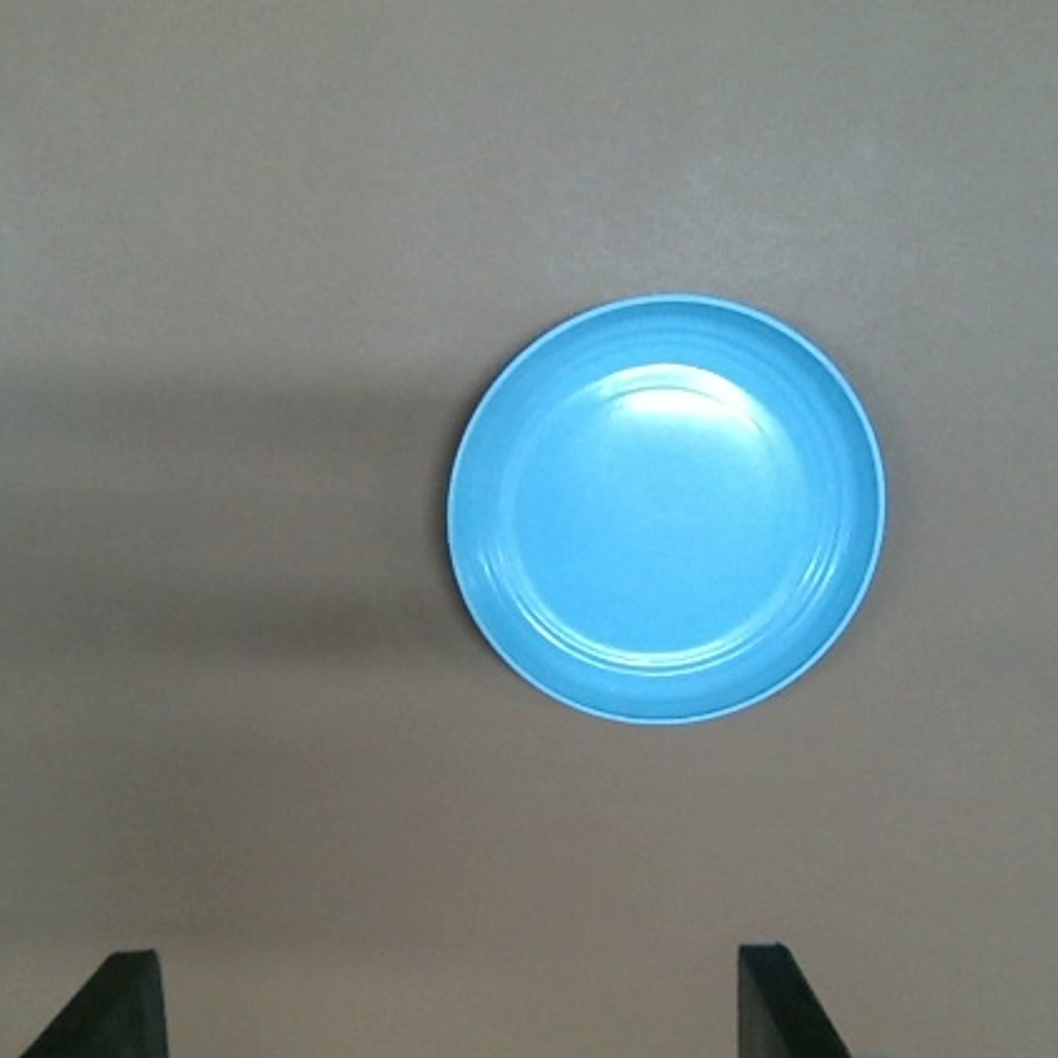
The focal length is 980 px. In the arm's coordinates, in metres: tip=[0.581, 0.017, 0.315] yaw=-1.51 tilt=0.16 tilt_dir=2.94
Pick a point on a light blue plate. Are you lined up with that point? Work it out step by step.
Light blue plate: pixel (669, 511)
Going straight down, the gripper lands at: (514, 562)
Error right in the picture ~ 0.074 m
Error up in the picture ~ 0.023 m
Picture right, in the arm's axes = (cos(yaw), sin(yaw)) = (cos(-1.51), sin(-1.51)) = (0.061, -0.998)
Picture up, in the arm's axes = (-sin(yaw), cos(yaw)) = (0.998, 0.061)
Move = error right * picture right + error up * picture up = 0.074 * (0.061, -0.998) + 0.023 * (0.998, 0.061) = (0.027, -0.072) m
New position = tip + move = (0.581, 0.017) + (0.027, -0.072) = (0.608, -0.055) m
Distance to move = sqrt(0.027**2 + (-0.072)**2) = 0.077 m
Lined up (within 0.02 m)? 0.077 >= 0.02, so no
